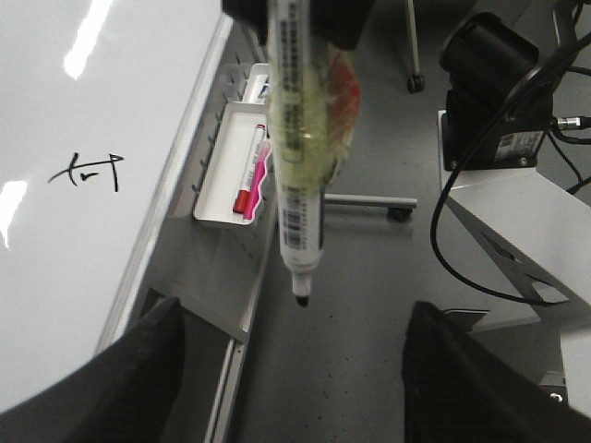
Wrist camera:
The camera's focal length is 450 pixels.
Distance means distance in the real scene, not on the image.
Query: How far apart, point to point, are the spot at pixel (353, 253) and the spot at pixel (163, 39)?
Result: 0.94 m
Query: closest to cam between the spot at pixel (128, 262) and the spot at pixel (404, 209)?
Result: the spot at pixel (128, 262)
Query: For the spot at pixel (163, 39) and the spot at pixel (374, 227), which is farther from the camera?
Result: the spot at pixel (374, 227)
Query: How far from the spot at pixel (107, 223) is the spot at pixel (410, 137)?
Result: 1.22 m
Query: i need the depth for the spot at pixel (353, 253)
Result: 1.34 m
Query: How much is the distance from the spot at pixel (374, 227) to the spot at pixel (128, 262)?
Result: 1.01 m
